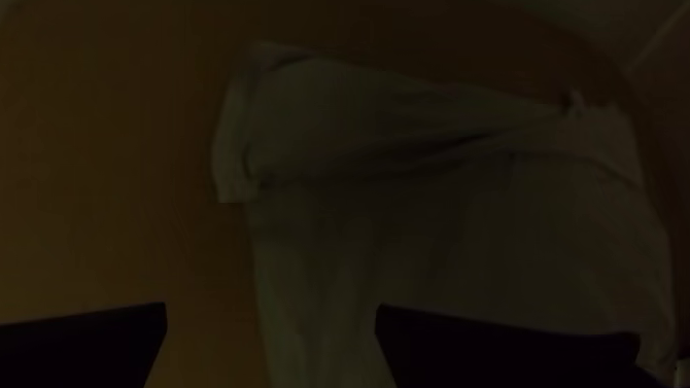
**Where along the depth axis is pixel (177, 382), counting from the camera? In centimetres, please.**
17.3 centimetres.

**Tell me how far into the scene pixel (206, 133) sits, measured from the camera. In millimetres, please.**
251 millimetres.

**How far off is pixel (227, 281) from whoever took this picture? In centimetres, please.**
21.0 centimetres.

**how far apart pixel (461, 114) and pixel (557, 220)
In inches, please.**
5.8 inches.

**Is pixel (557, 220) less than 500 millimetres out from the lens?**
Yes.

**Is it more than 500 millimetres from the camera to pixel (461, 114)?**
No.

